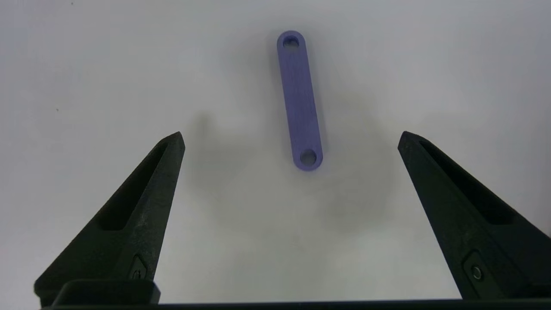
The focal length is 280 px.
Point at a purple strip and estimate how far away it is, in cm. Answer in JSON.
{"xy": [299, 100], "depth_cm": 16.8}
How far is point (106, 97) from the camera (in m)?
0.186
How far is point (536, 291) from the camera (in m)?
0.062
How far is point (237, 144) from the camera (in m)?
0.178
